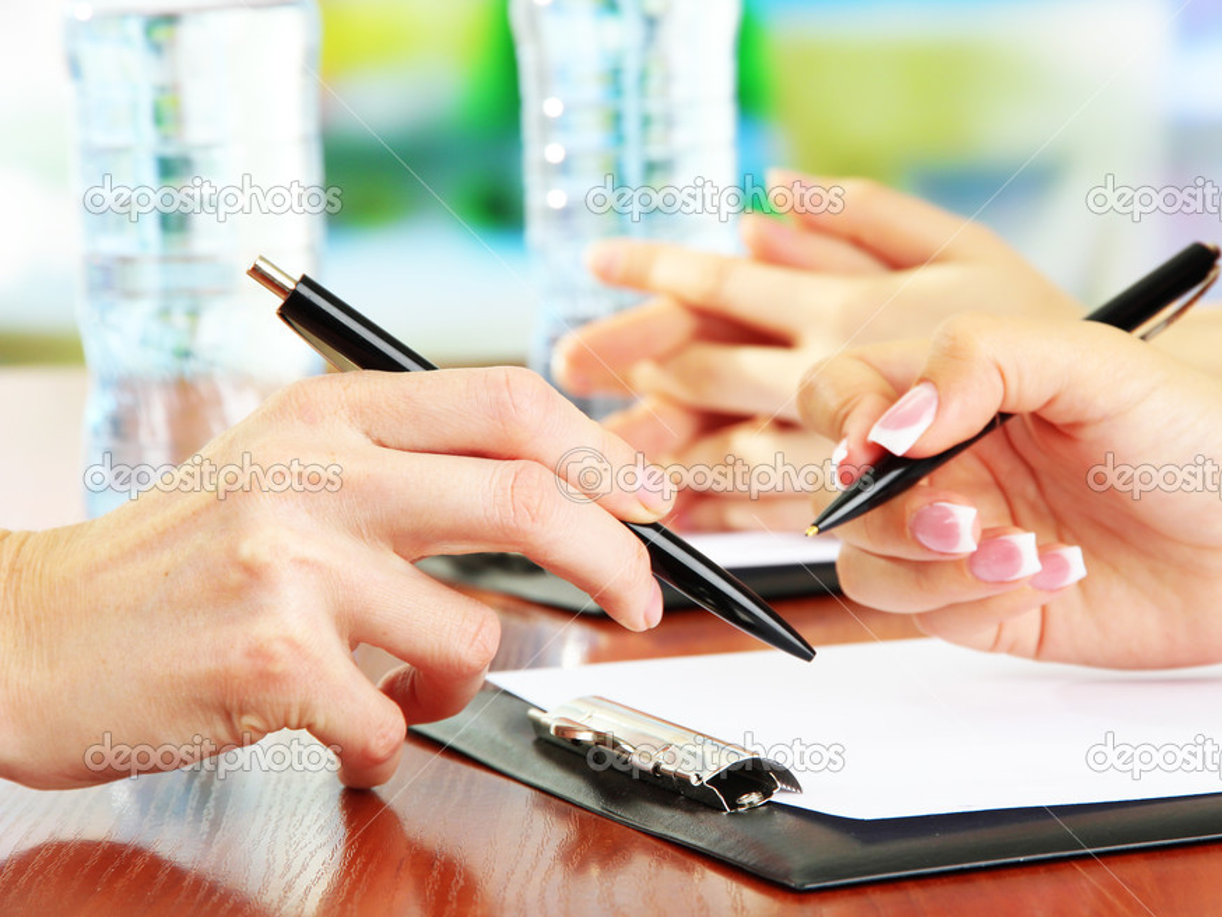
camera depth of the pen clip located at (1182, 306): 54.7 cm.
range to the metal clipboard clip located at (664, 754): 42.7 cm.
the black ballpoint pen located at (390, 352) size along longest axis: 13.7 cm.
